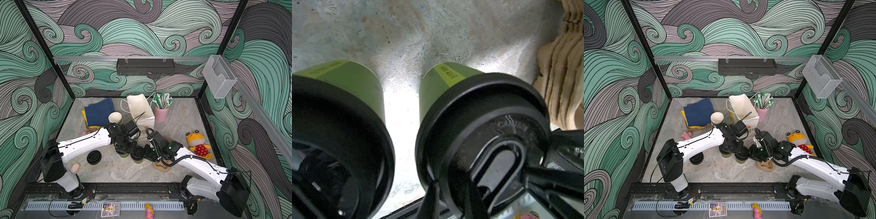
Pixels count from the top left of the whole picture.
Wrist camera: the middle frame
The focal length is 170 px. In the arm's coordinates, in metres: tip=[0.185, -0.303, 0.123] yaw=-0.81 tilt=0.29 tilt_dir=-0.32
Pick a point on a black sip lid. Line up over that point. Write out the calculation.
Black sip lid: at (483, 117)
Spot straight below the gripper: (447, 189)
Gap right in the image ≈ 0.018 m
Gap up in the image ≈ 0.039 m
Image right, in the arm's axes = (cos(yaw), sin(yaw)) = (cos(-0.81), sin(-0.81)) = (0.689, -0.724)
Image up, in the arm's axes = (-sin(yaw), cos(yaw)) = (0.724, 0.689)
Move = gap right × image right + gap up × image up = 0.018 × (0.689, -0.724) + 0.039 × (0.724, 0.689) = (0.041, 0.014) m
Target = tip + move = (0.185, -0.303) + (0.041, 0.014) = (0.226, -0.289) m
Length of the move = √(0.041² + 0.014²) = 0.043 m
Lined up to begin with (within 0.02 m)? 0.043 ≥ 0.02, so no
